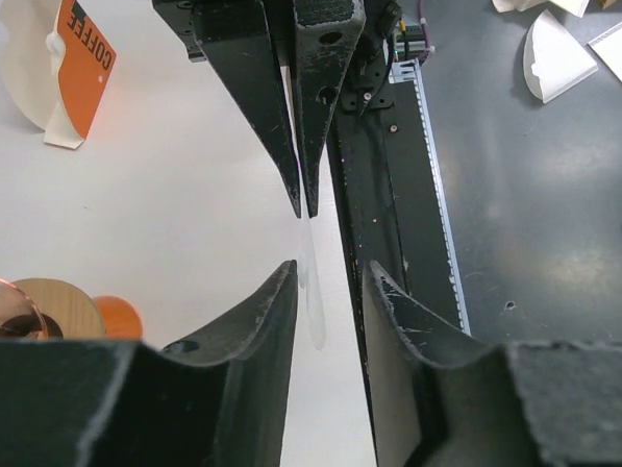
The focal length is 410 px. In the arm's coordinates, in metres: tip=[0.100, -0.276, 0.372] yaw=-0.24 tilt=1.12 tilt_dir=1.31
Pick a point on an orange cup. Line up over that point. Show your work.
Orange cup: pixel (123, 323)
Spot straight below the gripper: (319, 303)
Error right in the picture ≈ -0.221 m
Error up in the picture ≈ -0.024 m
Picture right, in the arm's axes = (cos(yaw), sin(yaw)) = (cos(-0.24), sin(-0.24)) = (0.971, -0.238)
Picture up, in the arm's axes = (-sin(yaw), cos(yaw)) = (0.238, 0.971)
Move = error right · picture right + error up · picture up = -0.221 · (0.971, -0.238) + (-0.024) · (0.238, 0.971) = (-0.220, 0.029) m
Target = tip + move = (0.100, -0.276) + (-0.220, 0.029) = (-0.120, -0.247) m
Distance to move = √((-0.220)² + 0.029²) = 0.222 m
Already lined up (within 0.02 m)? 0.222 ≥ 0.02, so no
